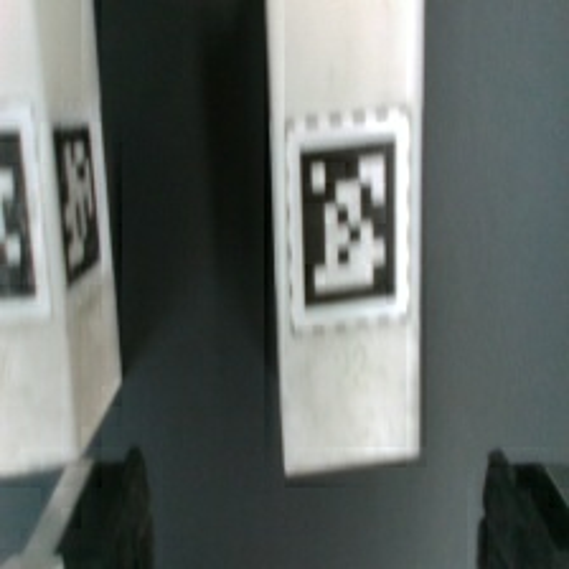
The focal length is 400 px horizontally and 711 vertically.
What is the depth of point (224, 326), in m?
0.116
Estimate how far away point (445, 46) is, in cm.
11.1
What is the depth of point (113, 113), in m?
0.107
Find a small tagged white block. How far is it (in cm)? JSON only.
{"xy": [346, 74], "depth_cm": 8.1}
